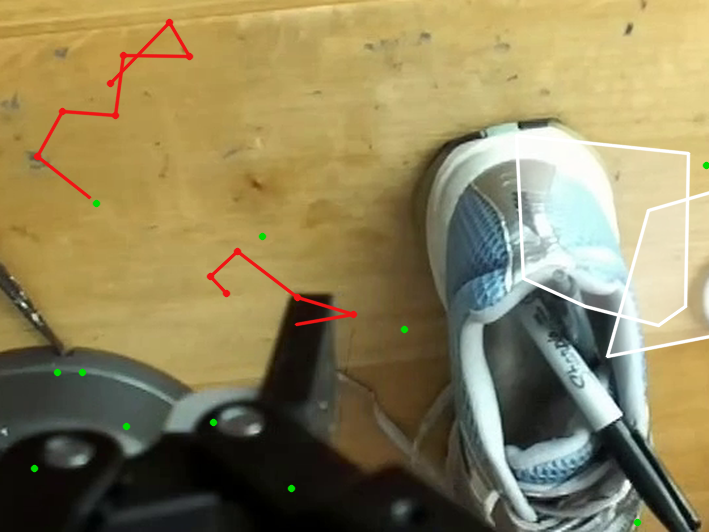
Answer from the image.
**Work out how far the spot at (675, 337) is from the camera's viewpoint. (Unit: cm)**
48 centimeters

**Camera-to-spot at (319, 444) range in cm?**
11 centimeters

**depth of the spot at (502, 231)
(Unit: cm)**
35 centimeters

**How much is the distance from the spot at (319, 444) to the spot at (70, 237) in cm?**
34 centimeters

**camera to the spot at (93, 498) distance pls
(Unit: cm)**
10 centimeters

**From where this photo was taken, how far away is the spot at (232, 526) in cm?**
12 centimeters

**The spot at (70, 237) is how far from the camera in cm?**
43 centimeters

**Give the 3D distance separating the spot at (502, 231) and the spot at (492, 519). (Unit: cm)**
14 centimeters

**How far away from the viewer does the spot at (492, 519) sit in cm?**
42 centimeters

